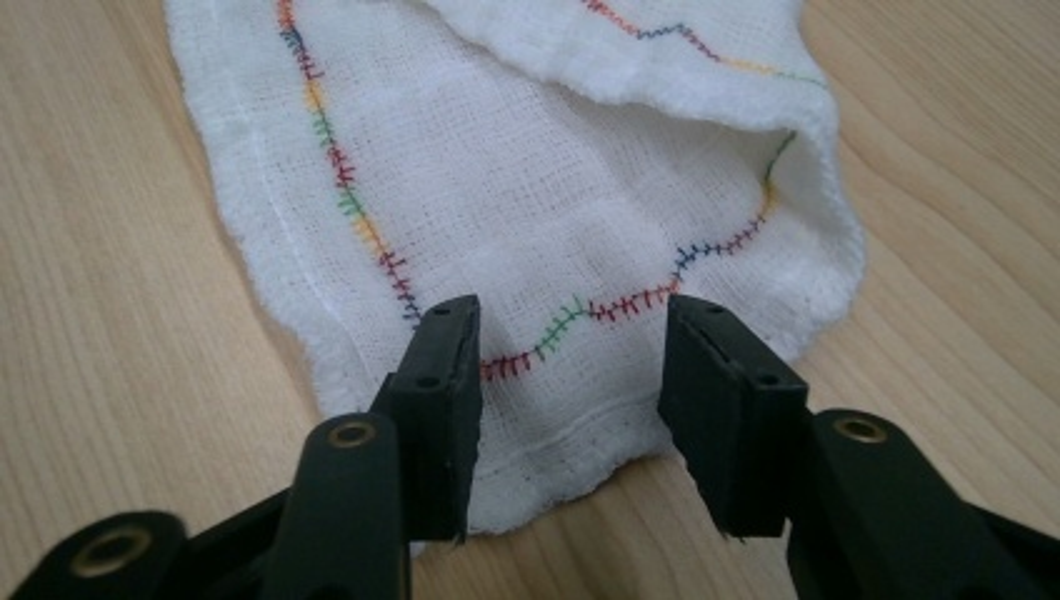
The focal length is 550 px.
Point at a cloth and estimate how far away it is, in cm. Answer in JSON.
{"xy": [558, 156], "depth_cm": 13.2}
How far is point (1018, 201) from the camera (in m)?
0.14
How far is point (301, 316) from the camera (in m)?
0.12
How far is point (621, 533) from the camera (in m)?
0.11
